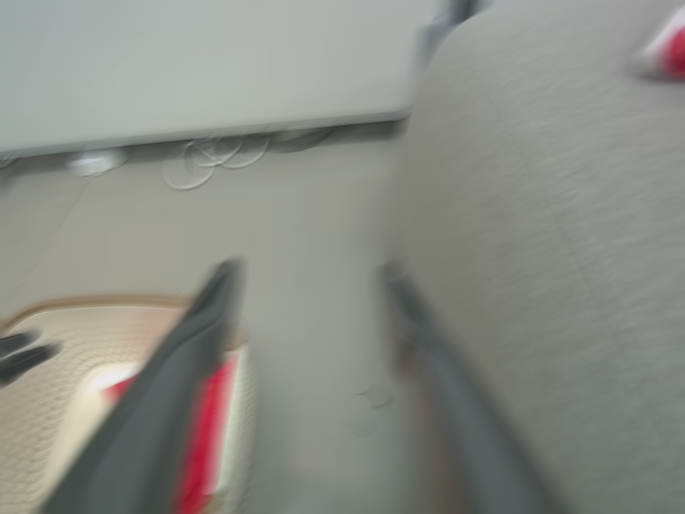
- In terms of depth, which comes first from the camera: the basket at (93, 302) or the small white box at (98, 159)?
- The basket.
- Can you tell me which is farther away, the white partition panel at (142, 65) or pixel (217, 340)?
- The white partition panel at (142, 65).
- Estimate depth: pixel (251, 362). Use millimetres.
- 476 mm.
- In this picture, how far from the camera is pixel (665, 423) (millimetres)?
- 123 mm.
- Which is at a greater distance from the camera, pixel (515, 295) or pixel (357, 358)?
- Pixel (357, 358).
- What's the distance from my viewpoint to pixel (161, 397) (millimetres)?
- 63 mm.
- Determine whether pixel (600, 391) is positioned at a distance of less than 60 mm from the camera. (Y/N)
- N.
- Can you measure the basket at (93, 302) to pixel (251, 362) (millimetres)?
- 212 mm.
